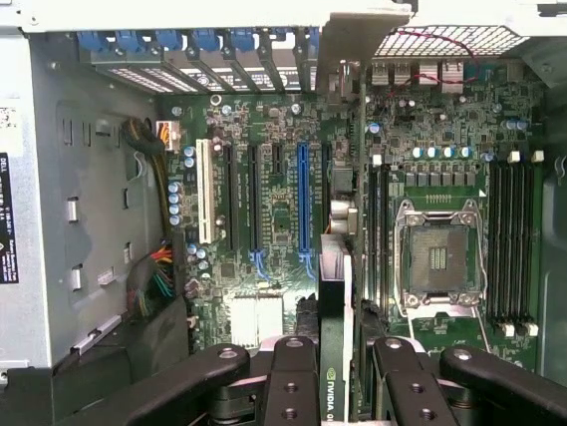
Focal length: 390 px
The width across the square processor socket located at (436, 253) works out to 50 millimeters.
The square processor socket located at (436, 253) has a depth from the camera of 339 millimeters.
